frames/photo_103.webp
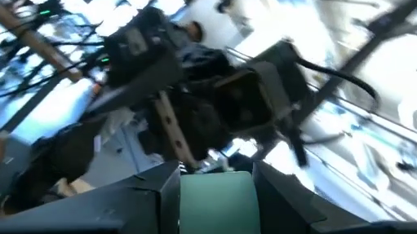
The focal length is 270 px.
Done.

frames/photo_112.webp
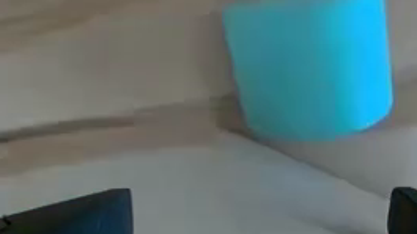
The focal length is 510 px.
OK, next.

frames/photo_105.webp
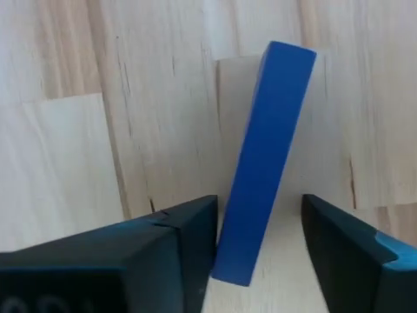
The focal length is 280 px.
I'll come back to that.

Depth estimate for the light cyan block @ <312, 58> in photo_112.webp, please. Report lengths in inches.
4.4 in
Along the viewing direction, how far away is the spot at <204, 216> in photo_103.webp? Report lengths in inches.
3.8 in
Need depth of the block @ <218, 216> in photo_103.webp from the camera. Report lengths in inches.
3.8 in
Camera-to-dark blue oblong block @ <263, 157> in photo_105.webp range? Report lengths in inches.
3.4 in
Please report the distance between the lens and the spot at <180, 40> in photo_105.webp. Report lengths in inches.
4.1 in
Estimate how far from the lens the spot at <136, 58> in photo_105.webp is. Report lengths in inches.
4.3 in
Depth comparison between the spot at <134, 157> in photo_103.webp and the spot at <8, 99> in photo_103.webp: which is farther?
The spot at <134, 157> in photo_103.webp
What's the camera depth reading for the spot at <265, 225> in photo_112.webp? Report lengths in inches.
6.0 in
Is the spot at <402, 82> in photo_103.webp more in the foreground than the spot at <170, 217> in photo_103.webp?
No
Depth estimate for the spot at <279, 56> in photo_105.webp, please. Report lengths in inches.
3.1 in
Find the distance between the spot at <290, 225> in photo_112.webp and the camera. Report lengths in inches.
6.0 in
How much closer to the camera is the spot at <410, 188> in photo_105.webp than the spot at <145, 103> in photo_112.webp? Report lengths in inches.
1.4 in
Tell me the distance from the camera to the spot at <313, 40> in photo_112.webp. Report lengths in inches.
4.3 in
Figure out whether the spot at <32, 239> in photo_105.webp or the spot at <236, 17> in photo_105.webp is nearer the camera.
The spot at <236, 17> in photo_105.webp
